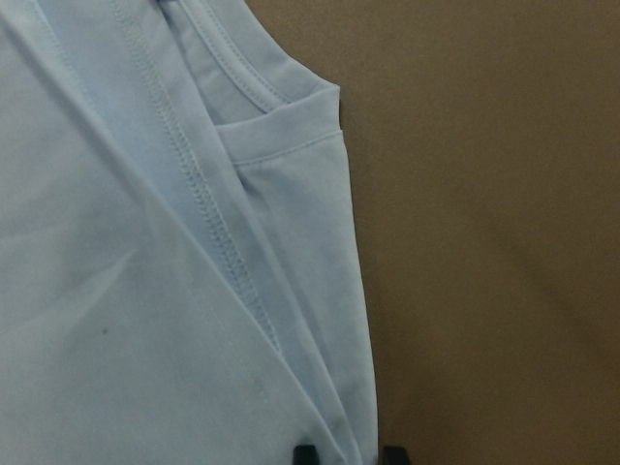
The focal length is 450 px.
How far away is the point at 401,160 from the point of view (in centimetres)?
17.4

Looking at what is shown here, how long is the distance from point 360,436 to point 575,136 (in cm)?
13.7

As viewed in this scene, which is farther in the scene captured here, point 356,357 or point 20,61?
point 20,61

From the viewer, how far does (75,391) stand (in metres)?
0.164

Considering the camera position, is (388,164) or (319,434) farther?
(388,164)

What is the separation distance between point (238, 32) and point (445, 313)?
14.2 centimetres

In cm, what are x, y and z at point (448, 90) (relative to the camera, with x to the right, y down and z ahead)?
(5.5, -5.6, 17.9)

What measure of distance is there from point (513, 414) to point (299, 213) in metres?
0.102

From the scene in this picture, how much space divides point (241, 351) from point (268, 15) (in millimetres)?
140

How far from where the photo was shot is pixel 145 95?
188 mm

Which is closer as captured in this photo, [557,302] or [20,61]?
[557,302]

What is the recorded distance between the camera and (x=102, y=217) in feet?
0.584

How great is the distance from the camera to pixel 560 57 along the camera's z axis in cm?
17.8

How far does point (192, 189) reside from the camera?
0.177 metres

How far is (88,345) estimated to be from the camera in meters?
0.167

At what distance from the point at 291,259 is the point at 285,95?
0.067 meters

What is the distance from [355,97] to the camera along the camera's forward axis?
0.181 meters

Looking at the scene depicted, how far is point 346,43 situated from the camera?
18.6 cm

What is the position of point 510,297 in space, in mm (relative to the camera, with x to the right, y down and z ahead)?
(71, 24, 160)

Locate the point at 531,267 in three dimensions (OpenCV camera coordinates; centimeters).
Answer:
(8.0, 1.3, 16.2)

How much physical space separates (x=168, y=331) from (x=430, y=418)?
9.8 centimetres
